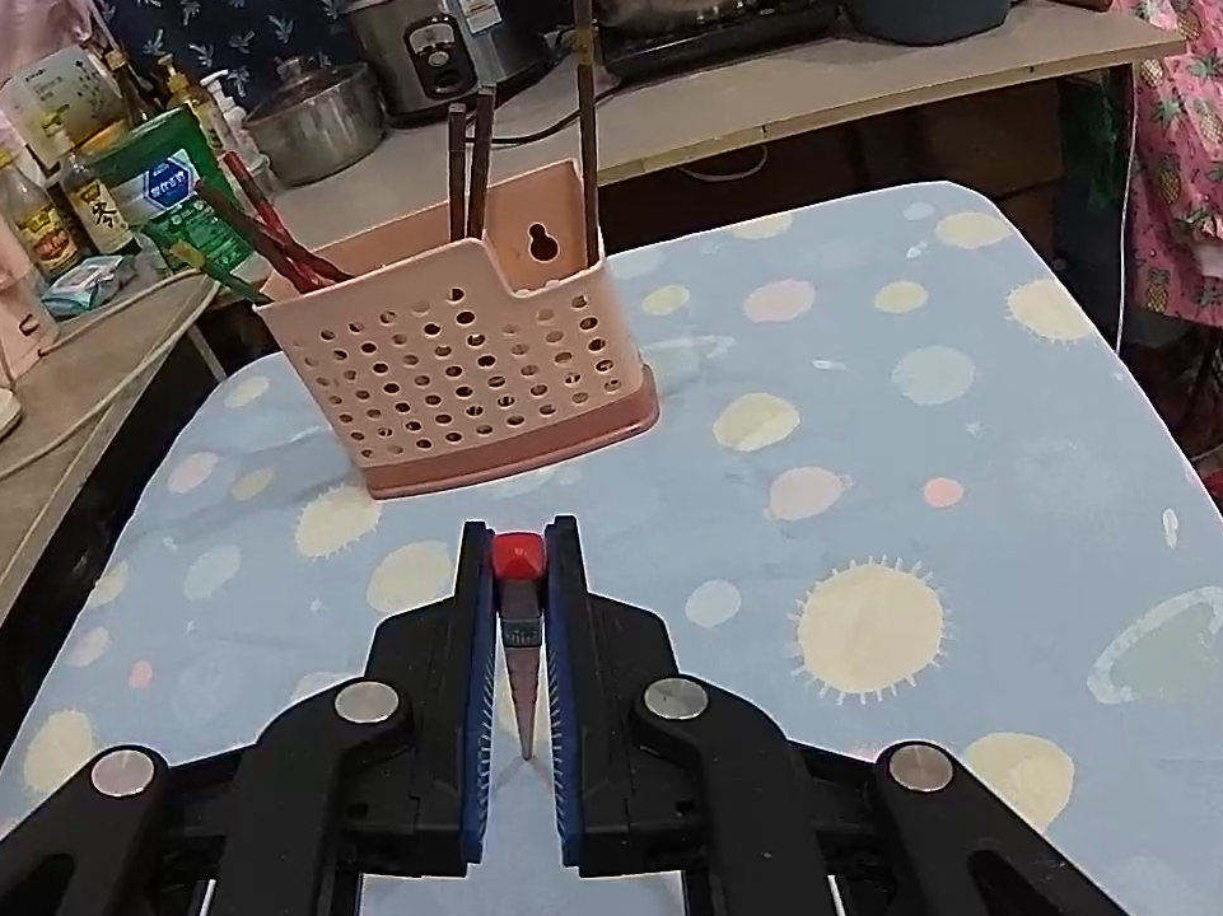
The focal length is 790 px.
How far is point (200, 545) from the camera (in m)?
0.50
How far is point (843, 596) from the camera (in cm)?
30.5
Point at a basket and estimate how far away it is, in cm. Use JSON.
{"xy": [465, 363], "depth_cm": 41.8}
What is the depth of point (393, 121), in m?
1.07
